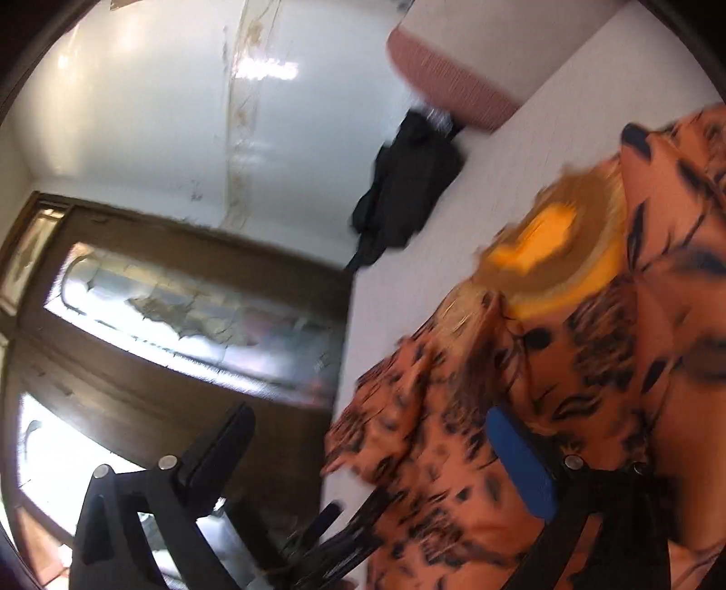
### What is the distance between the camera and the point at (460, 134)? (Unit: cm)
Approximately 39 centimetres.

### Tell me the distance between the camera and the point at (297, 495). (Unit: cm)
Its depth is about 84 centimetres.

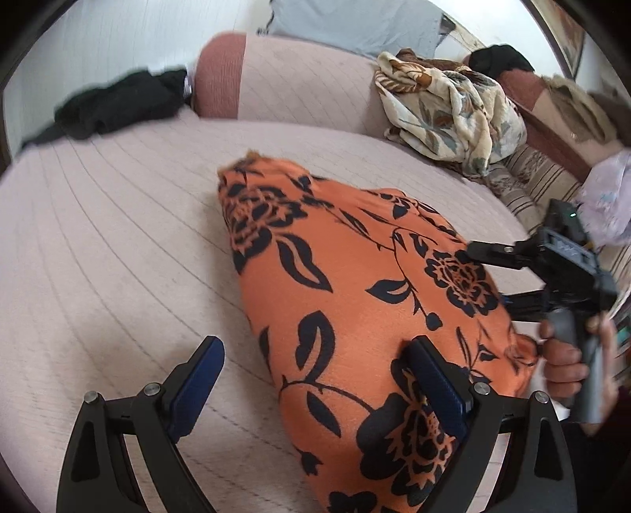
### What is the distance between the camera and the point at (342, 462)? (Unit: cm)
Approximately 7 centimetres.

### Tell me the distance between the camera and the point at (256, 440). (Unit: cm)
Its depth is about 11 centimetres.

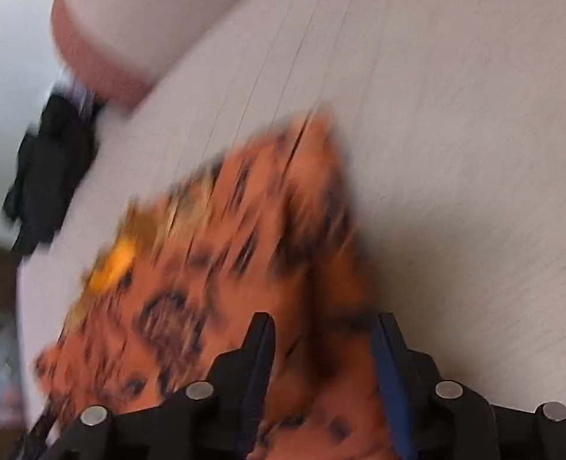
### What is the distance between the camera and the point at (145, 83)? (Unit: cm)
Approximately 45 centimetres.

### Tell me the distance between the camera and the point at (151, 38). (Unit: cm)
Its depth is about 40 centimetres.

